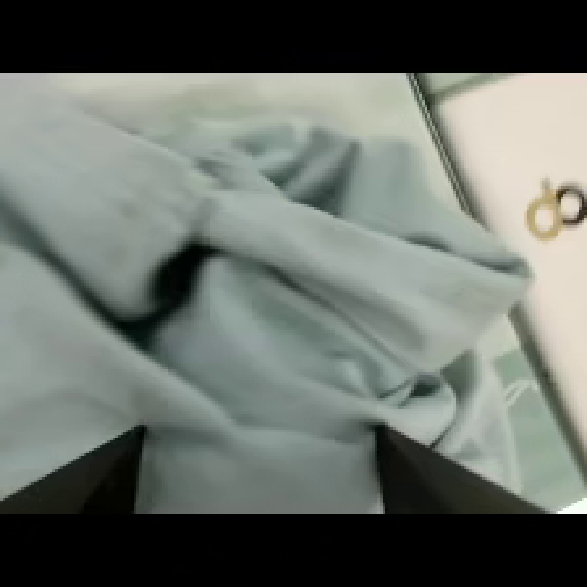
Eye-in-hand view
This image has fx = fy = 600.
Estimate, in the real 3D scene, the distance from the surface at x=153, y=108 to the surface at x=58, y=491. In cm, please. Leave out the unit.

17.8

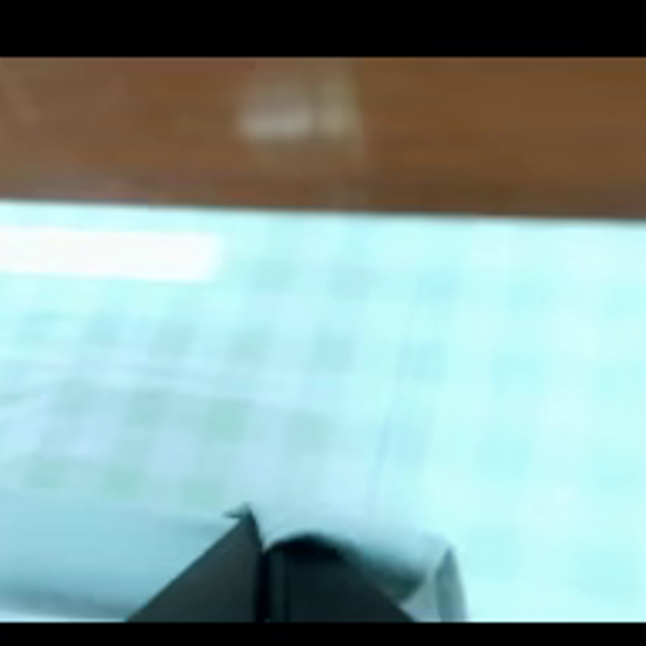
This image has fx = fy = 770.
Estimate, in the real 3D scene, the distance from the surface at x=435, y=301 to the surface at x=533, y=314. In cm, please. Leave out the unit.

8.3

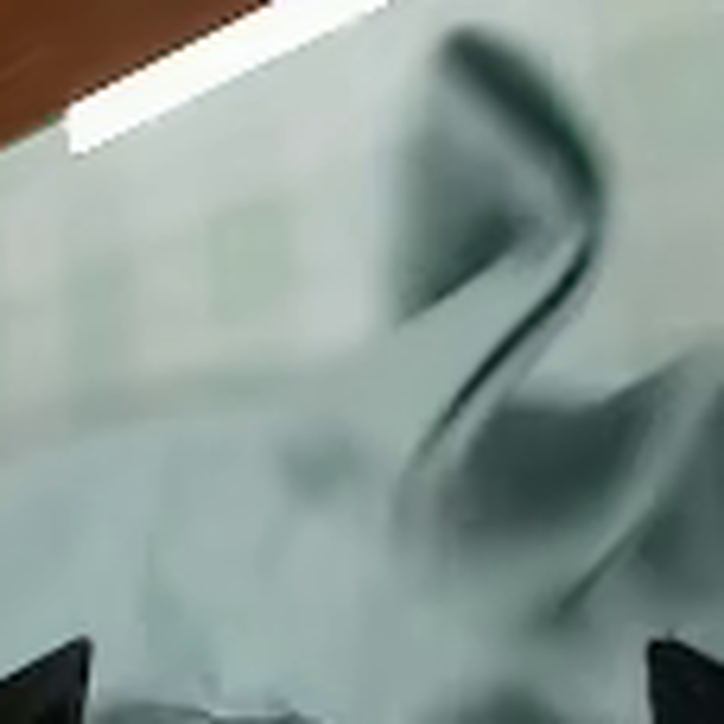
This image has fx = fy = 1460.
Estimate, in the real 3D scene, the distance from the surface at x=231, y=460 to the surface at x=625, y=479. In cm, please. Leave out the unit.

14.9

